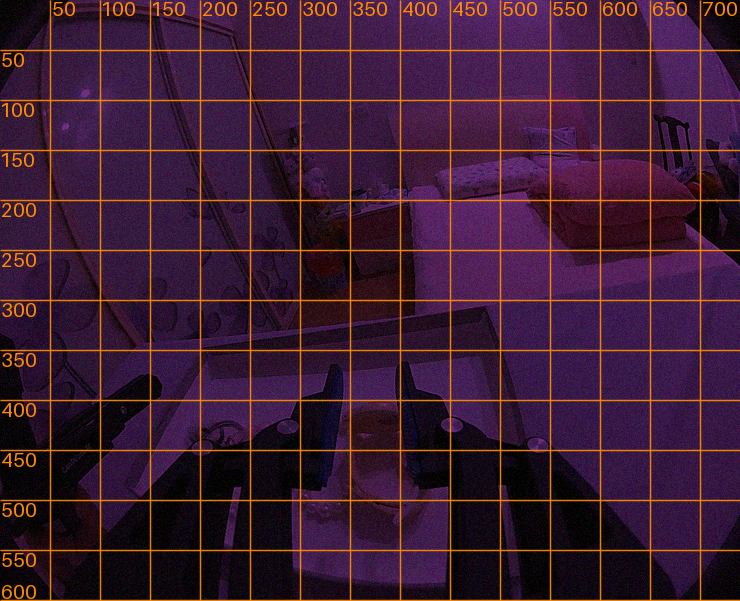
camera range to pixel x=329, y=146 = 184.9 cm
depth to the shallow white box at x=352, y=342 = 27.0 cm
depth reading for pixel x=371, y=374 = 25.2 cm
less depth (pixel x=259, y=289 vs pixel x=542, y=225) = pixel x=542, y=225
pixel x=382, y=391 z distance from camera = 23.3 cm
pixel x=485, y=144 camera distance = 161.5 cm
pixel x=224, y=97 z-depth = 131.9 cm
